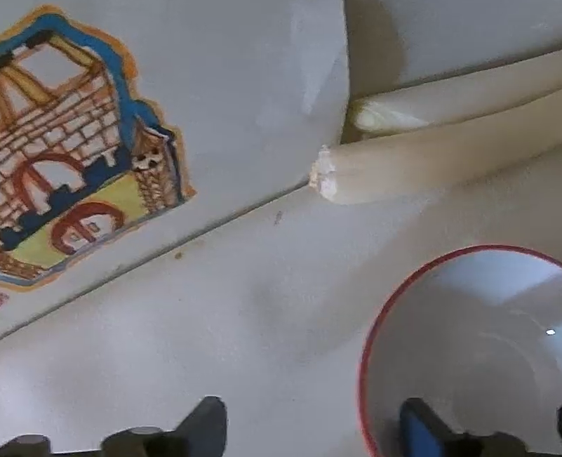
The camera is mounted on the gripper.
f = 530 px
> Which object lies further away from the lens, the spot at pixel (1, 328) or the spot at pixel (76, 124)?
spot at pixel (1, 328)
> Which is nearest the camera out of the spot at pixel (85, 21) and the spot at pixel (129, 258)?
spot at pixel (85, 21)
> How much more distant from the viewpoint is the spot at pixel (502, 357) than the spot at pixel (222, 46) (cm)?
3.3
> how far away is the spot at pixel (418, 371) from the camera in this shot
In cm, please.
16.2
